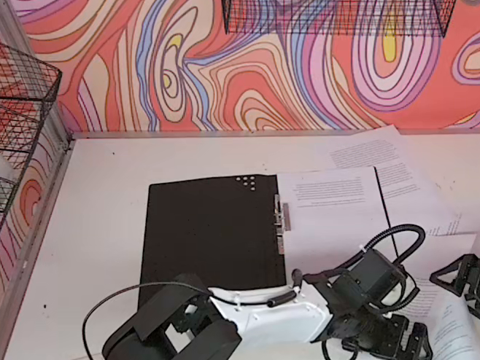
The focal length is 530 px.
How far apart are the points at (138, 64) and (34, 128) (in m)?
0.37
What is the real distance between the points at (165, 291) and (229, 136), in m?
0.78
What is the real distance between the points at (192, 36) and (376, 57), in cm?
38.6
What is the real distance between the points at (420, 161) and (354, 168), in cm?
15.2
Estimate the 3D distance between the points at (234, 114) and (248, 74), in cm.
11.7
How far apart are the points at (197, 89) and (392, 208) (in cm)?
49.8
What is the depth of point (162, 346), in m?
0.54
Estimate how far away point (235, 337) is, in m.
0.49
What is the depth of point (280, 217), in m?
1.07
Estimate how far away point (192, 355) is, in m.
0.49
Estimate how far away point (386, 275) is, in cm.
73.2
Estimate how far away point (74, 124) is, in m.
1.25
